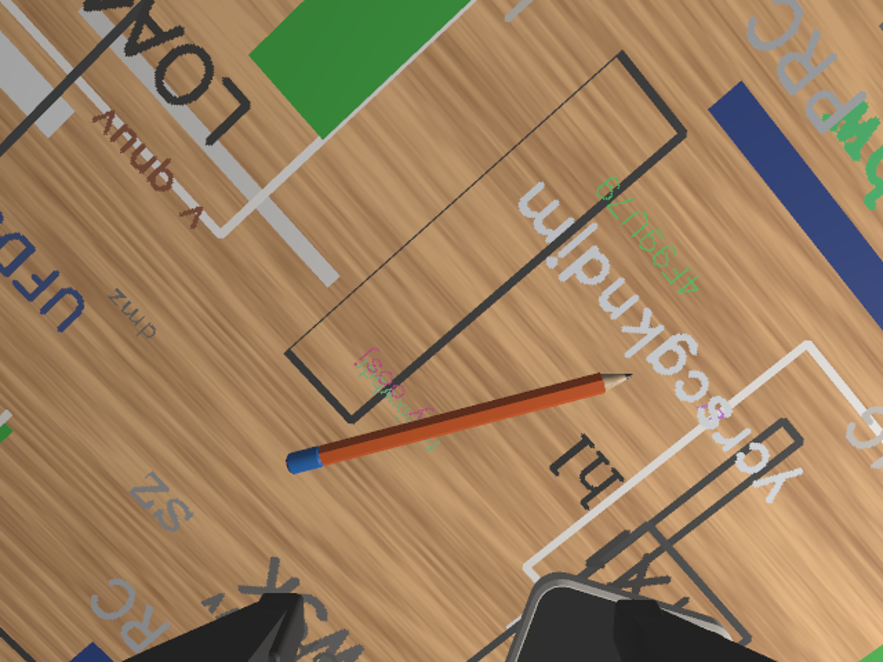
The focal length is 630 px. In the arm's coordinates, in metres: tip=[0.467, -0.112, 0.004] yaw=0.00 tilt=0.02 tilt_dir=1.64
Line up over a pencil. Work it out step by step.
Pencil: at (453, 421)
Where the gripper would land: (456, 444)
Gap right in the picture ~ -0.001 m
Gap up in the picture ~ 0.011 m
Picture right, in the arm's axes = (cos(yaw), sin(yaw)) = (cos(0.00), sin(0.00)) = (1.000, 0.000)
Picture up, in the arm's axes = (-sin(yaw), cos(yaw)) = (0.000, 1.000)
Move = gap right * picture right + gap up * picture up = -0.001 * (1.000, 0.000) + 0.011 * (0.000, 1.000) = (-0.001, 0.011) m
Goal = tip + move = (0.467, -0.112) + (-0.001, 0.011) = (0.466, -0.101) m
Length of the move = sqrt((-0.001)**2 + 0.011**2) = 0.011 m
Already lined up (within 0.02 m)? 0.011 < 0.02, so yes
